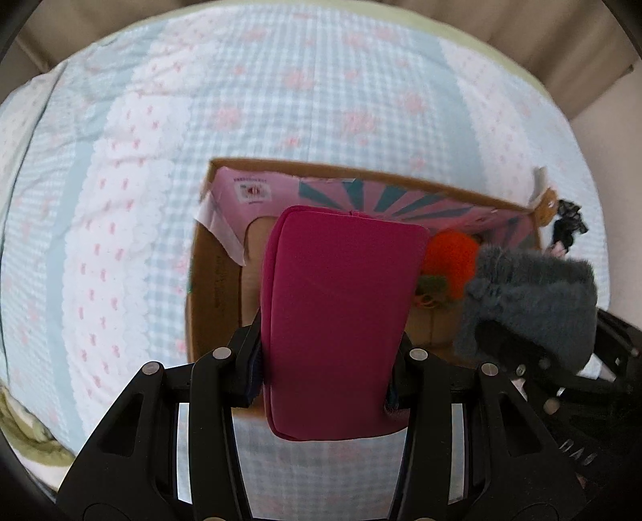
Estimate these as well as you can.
Query: is pixel (299, 136) behind the magenta pouch at (341, 313) depth-wise
A: No
B: Yes
Result: B: Yes
Query: does the camera sit more than 3 in from pixel (197, 308)
A: No
B: Yes
Result: B: Yes
Query: Work out how far pixel (477, 292) is from the camera's viewpoint.
A: 4.5 in
B: 2.8 in
C: 1.7 in
D: 1.1 in
Result: A: 4.5 in
Query: is the open cardboard box at (212, 280) closer than 10 in to the camera
A: Yes
B: No
Result: A: Yes
Query: Is pixel (194, 128) less than 5.7 in from the camera?
A: No
B: Yes
Result: A: No
Query: Which one is deeper in the image, pixel (333, 102) or pixel (185, 237)?
A: pixel (333, 102)
B: pixel (185, 237)
Result: A: pixel (333, 102)
